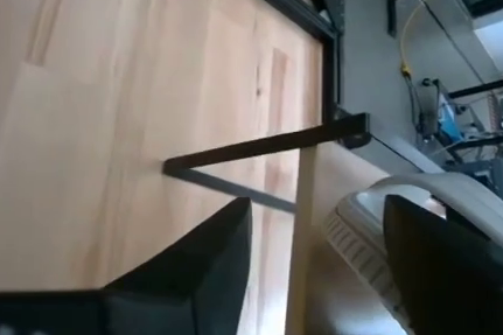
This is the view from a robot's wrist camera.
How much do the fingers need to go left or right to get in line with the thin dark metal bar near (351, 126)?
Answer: I'd say 2.2 cm right.
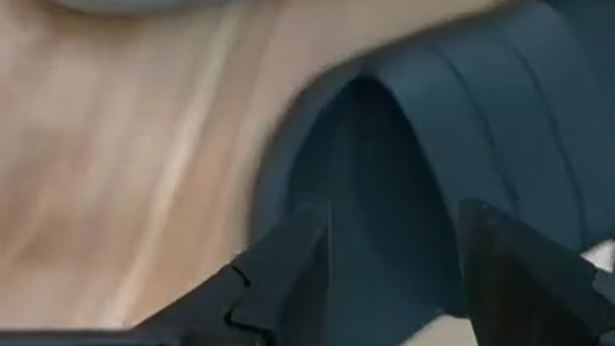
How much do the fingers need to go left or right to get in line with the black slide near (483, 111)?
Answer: I'd say 3.0 cm right.
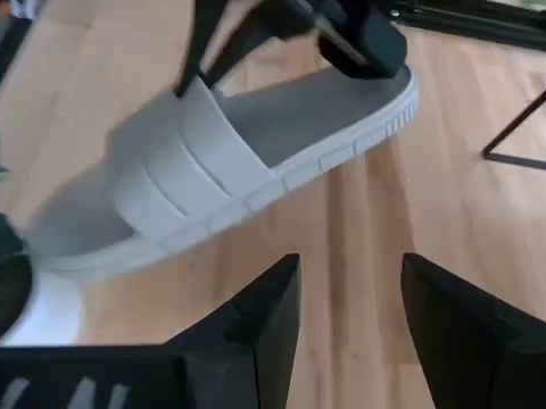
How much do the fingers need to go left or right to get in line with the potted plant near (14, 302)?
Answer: I'd say 18.3 cm left.
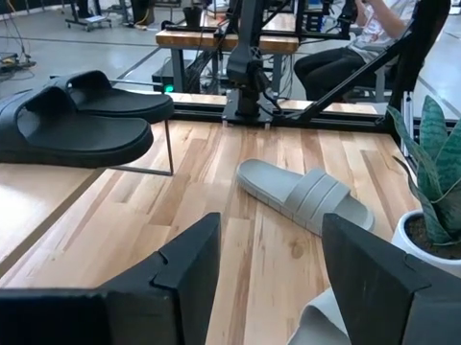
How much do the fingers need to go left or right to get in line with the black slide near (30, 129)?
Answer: I'd say 27.5 cm left.
